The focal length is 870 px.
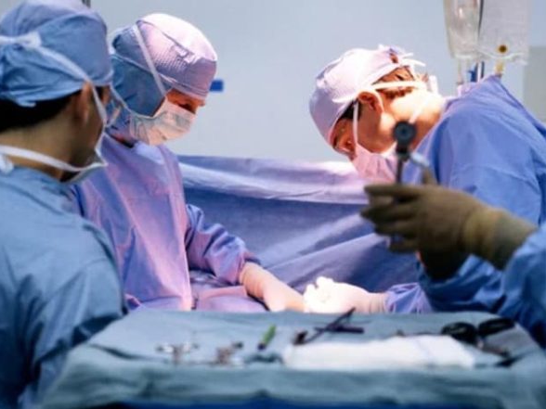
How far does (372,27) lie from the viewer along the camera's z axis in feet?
11.1

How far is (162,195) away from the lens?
2628 millimetres

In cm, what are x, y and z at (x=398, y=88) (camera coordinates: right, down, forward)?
(34, -31, 237)

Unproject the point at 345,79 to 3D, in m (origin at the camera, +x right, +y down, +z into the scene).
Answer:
(0.20, -0.34, 2.41)

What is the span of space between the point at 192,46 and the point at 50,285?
1.26 meters

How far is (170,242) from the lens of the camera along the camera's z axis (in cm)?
261

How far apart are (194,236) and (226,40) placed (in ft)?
3.24

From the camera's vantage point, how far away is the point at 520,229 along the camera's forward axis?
1.21 m

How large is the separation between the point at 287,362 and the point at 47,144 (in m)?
0.78

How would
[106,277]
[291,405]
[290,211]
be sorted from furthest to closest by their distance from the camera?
[290,211], [106,277], [291,405]

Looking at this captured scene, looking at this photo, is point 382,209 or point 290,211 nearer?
point 382,209

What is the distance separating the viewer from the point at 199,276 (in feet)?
9.29

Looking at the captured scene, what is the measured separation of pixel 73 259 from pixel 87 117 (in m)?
0.37

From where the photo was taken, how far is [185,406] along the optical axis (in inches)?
40.4

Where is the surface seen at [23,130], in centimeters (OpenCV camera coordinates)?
(-47, -14, 165)

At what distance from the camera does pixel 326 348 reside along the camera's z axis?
1.10 metres

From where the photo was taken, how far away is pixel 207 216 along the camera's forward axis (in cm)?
295

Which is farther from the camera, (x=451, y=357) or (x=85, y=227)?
(x=85, y=227)

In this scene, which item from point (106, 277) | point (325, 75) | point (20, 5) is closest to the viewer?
point (106, 277)

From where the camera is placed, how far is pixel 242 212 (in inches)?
116

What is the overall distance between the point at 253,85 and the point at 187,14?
0.39 metres

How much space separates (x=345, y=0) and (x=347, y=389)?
8.45 feet
